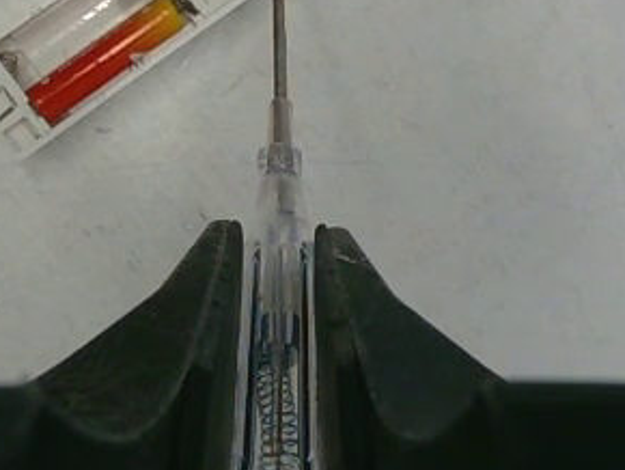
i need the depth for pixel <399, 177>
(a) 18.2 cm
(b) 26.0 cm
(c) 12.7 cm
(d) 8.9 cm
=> b
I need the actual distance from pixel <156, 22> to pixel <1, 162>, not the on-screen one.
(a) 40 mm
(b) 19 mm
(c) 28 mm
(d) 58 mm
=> d
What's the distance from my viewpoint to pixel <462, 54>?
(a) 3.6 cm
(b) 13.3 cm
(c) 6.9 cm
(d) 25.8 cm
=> d
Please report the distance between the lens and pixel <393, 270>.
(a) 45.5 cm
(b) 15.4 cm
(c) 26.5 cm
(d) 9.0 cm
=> c
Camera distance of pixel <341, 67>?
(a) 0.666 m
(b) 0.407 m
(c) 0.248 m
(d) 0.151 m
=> c
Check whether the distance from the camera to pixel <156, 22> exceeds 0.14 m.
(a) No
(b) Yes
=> b
